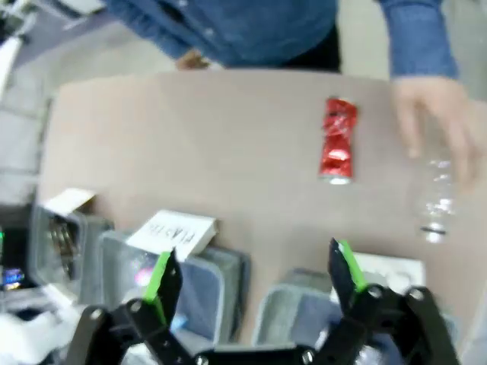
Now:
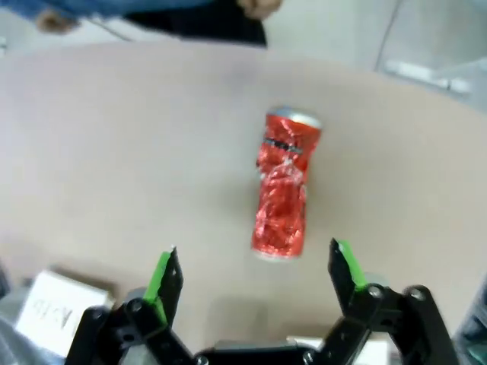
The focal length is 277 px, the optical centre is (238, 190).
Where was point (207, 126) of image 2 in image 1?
[311, 109]
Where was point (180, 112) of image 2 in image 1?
[297, 103]
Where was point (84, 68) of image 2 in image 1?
[241, 81]
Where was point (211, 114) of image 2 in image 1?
[313, 103]
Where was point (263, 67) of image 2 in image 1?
[338, 81]
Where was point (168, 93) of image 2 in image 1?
[291, 94]
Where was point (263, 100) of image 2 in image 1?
[338, 96]
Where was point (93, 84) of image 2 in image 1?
[247, 89]
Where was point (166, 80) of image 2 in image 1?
[290, 88]
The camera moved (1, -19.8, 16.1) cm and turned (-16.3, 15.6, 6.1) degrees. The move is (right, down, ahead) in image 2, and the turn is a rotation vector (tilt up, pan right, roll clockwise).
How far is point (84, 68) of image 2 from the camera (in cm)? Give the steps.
Match in image 1: (241, 81)
Lens distortion: too large to triangulate
Depth by eye ≈ 22.9 cm
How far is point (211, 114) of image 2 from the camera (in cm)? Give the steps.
Match in image 1: (313, 103)
Lens distortion: too large to triangulate
Depth by eye ≈ 21.2 cm
